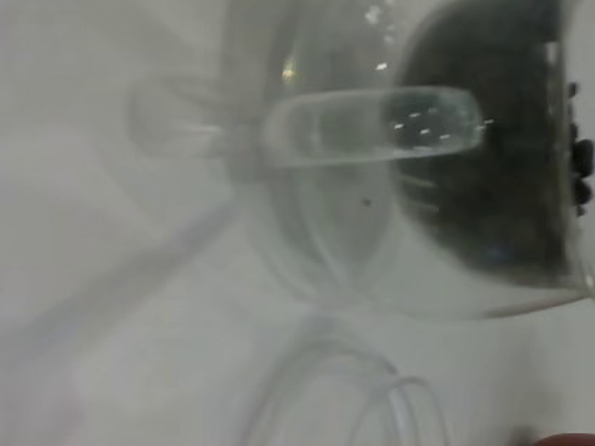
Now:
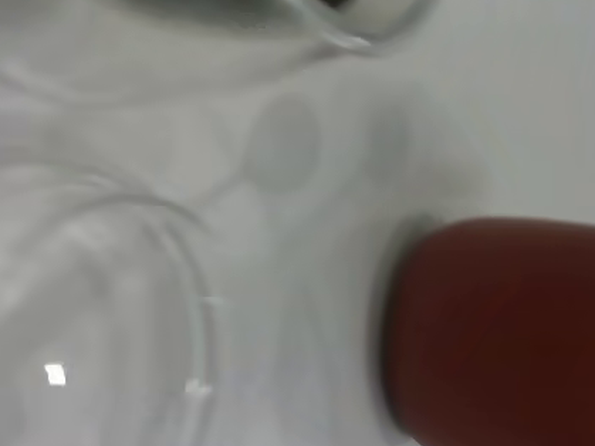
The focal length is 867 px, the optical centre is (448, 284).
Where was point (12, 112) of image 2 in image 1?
[332, 321]
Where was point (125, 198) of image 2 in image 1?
[374, 385]
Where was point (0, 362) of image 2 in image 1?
out of view
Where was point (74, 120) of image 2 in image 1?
[358, 329]
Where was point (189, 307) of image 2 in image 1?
out of view
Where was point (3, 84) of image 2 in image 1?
[331, 303]
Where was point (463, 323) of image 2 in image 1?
out of view
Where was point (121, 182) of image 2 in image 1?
[373, 374]
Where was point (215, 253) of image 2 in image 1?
[410, 434]
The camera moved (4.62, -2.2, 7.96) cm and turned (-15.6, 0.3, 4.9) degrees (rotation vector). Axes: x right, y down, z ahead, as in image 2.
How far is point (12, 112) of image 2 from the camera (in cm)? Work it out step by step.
In image 1: (332, 321)
Lens distortion: small
Without the rotation = (332, 321) rotated by (15.6, -0.3, -4.9) degrees = (318, 92)
Disparity in x = 318 - 12 = 306 px
Pixels from centre = 318 - 448 = -130 px
Depth = (focal length * move right - pixels from centre * move ahead) / disparity = (867 * 4.62 - (-130) * 7.96) / 306 = (4005.54 - (-1034.8)) / 306 = 5040.34 / 306 = 16.5 cm
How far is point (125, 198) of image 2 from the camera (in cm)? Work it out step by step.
In image 1: (374, 385)
Lens distortion: small
Without the rotation = (374, 385) rotated by (15.6, -0.3, -4.9) degrees = (368, 154)
Disparity in x = 368 - 125 = 243 px
Pixels from centre = 368 - 448 = -80 px
Depth = (focal length * move right - pixels from centre * move ahead) / disparity = (867 * 4.62 - (-80) * 7.96) / 243 = (4005.54 - (-636.8)) / 243 = 4642.34 / 243 = 19.1 cm
